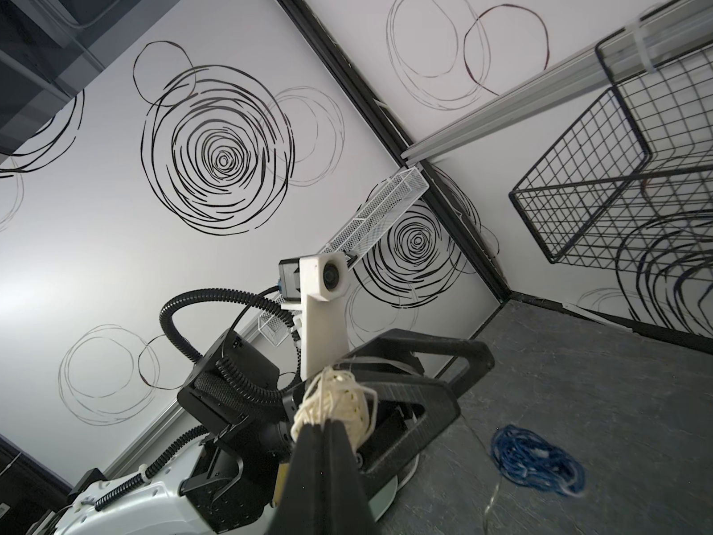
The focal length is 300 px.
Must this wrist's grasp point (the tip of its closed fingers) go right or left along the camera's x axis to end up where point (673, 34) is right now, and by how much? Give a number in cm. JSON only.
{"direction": "right", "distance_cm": 26.2}

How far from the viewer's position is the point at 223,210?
0.621m

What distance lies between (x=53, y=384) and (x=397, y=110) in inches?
35.86

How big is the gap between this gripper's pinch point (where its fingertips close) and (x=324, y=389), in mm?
14

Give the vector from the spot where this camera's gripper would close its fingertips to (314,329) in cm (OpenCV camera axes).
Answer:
(-1.8, -1.2, 10.4)

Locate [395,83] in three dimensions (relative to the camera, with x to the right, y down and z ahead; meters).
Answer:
(0.074, -0.341, 0.608)

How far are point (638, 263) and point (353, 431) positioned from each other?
60.2 cm

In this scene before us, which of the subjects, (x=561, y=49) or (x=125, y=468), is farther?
(x=125, y=468)

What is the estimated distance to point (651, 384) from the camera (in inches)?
19.08

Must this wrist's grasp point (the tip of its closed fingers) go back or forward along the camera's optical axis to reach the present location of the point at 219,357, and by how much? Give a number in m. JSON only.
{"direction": "forward", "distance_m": 0.127}

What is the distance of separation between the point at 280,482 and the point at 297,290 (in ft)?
0.526

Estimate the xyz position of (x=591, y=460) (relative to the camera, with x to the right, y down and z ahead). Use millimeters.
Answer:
(322, 251, 460)

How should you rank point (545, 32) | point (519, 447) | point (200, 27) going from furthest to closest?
1. point (200, 27)
2. point (519, 447)
3. point (545, 32)

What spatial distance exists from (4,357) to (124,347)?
21.9 cm

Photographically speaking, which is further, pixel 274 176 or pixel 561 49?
pixel 274 176

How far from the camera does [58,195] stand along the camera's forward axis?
20.54 inches

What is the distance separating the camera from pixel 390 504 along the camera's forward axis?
1.918 ft

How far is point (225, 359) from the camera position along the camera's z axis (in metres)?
0.221

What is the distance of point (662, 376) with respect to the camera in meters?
0.484

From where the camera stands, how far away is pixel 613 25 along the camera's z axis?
0.330 m

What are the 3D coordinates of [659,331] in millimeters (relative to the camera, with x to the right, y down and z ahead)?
(483, 96, 548)

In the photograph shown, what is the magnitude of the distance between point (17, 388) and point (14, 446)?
0.119 m

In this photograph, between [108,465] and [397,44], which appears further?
[108,465]

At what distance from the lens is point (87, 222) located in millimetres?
542

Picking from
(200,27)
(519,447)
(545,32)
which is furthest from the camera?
(200,27)

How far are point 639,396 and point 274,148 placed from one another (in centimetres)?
73.5

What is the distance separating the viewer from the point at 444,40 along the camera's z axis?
0.467 m
